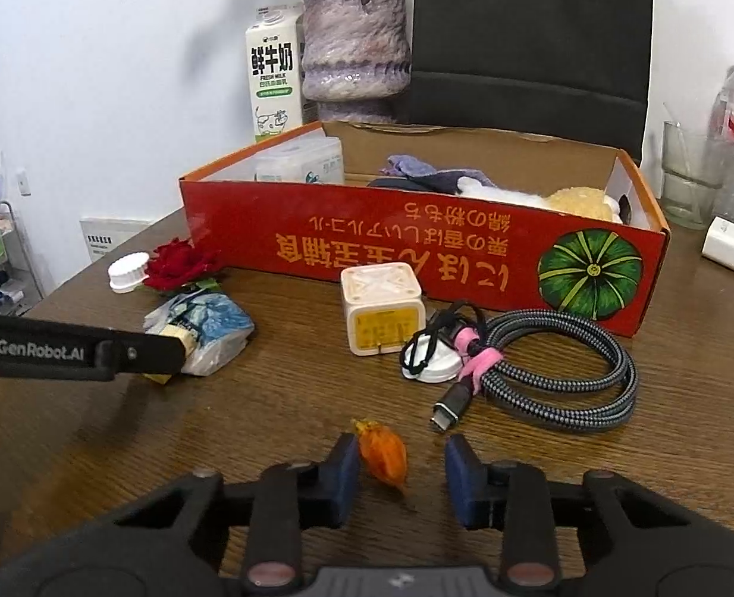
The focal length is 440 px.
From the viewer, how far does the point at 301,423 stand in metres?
0.197

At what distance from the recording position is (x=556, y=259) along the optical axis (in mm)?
227

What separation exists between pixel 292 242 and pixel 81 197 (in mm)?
1073

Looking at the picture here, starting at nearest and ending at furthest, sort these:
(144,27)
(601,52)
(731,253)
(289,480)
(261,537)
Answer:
(261,537) < (289,480) < (731,253) < (601,52) < (144,27)

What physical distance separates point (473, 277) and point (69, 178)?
1.221 m

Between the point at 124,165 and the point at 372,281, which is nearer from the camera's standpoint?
the point at 372,281

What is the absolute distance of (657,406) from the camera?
186 millimetres

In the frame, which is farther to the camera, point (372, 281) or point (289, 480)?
point (372, 281)

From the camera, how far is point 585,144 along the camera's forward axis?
379 mm

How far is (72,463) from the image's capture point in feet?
0.581

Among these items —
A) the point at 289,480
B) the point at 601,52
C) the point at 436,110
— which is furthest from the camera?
the point at 436,110

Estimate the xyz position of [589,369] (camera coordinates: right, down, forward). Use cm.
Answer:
(11.8, 3.7, 21.2)

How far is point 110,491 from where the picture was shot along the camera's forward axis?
164 mm

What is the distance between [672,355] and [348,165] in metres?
0.394

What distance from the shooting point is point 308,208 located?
27.3 cm

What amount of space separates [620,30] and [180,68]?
72.0 cm

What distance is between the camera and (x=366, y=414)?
0.199 metres

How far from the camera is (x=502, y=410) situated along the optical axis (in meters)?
0.195

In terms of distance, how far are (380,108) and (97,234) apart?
0.938 meters

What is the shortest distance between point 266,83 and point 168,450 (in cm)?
50.3

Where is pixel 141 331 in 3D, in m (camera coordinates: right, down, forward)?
(-0.154, 0.019, 0.272)

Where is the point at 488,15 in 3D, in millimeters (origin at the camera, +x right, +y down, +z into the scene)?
(120, -304, 386)

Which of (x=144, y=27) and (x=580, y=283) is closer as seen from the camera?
(x=580, y=283)
